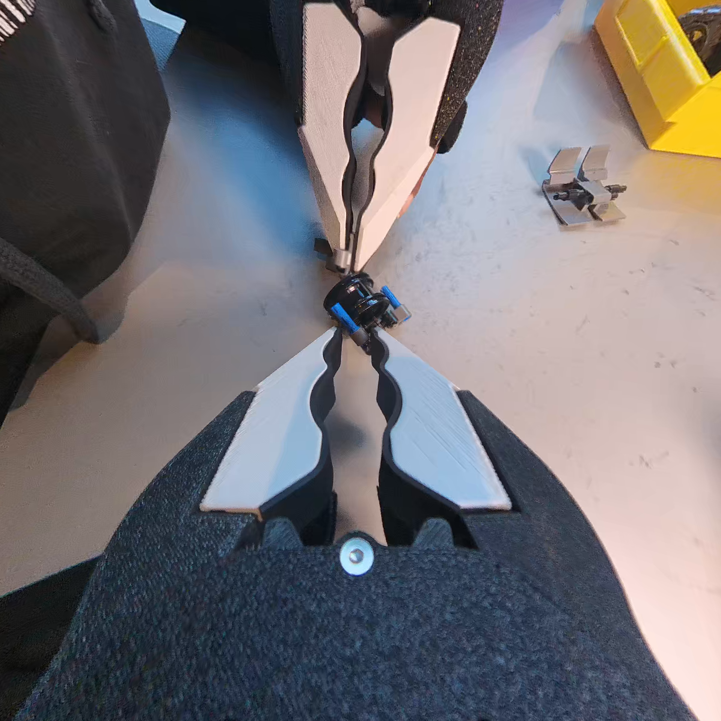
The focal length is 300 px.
What's the camera's distance to point (512,30) in centimetres? 30.1 centimeters
What's the distance to point (64,502) from the camera position in centimetres? 13.3 centimeters
Compute the depth of point (166,54) in camera coordinates. In centimetres, please. 23.2 centimeters
the camera and point (399,46) more than 6 centimeters apart? Answer yes or no. yes
If I'm looking through this camera, how far away is point (652,625) in centimetres? 14.9 centimeters
